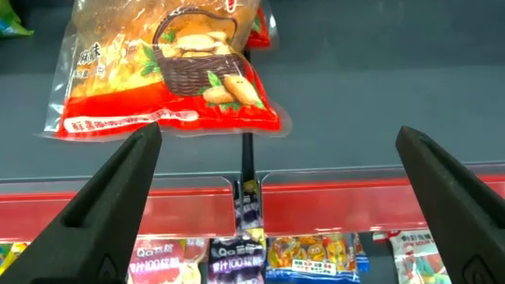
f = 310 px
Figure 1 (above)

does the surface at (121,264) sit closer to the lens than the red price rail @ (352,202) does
yes

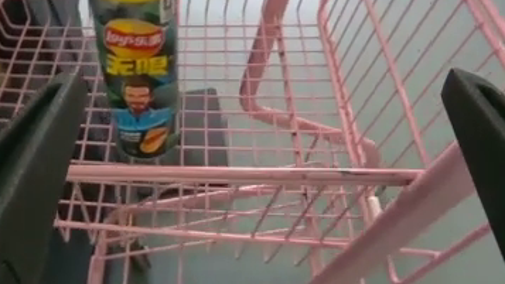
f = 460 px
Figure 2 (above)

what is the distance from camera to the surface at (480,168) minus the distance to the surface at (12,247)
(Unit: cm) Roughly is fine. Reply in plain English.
Approximately 3 cm.

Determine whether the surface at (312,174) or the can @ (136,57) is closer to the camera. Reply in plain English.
Should be the surface at (312,174).

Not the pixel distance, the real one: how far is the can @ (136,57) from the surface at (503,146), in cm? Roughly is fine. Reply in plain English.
Around 25 cm, point to point.

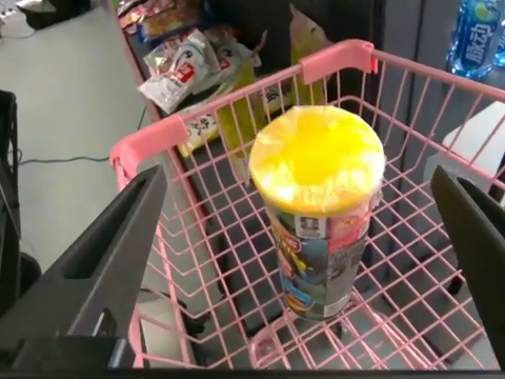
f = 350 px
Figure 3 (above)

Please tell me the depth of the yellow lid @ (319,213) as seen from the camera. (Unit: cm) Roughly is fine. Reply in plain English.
It's 17 cm away.

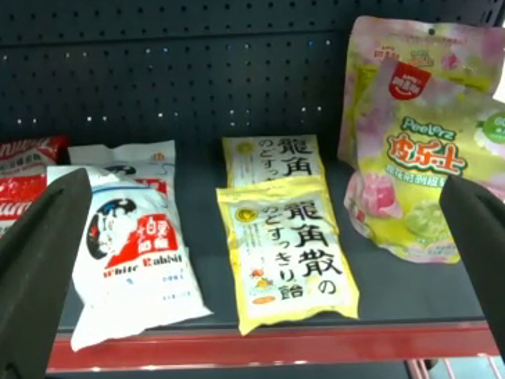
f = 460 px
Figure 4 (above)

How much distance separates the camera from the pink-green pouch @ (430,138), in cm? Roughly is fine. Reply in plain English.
Looks like 39 cm.

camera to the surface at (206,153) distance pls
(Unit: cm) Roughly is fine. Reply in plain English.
About 55 cm.

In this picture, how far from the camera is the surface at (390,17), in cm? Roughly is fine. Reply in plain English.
Its depth is about 46 cm.

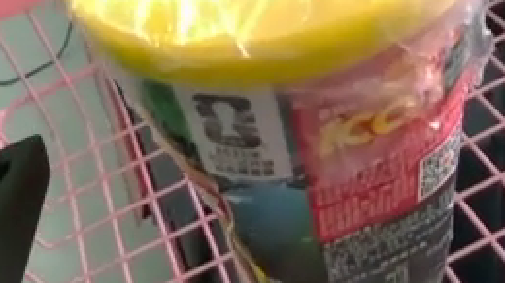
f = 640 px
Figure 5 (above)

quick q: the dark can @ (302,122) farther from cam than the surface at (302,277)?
no

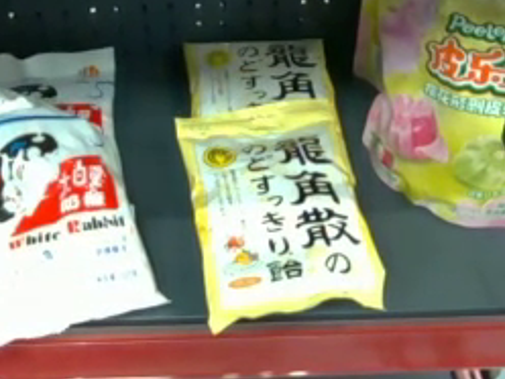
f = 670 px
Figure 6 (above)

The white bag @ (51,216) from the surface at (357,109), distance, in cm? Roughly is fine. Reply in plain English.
It comes to 25 cm.

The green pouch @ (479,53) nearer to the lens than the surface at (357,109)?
yes

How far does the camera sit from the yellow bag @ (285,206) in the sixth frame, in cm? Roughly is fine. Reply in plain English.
Estimated at 44 cm.

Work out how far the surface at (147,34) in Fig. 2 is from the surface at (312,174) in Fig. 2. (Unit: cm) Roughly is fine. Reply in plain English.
It's about 14 cm.

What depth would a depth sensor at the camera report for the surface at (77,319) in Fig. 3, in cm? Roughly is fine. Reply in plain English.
It's 7 cm away.

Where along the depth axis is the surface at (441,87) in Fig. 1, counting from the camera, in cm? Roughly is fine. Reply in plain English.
Depth: 23 cm.

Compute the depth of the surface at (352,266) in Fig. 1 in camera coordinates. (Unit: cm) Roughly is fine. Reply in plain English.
45 cm.

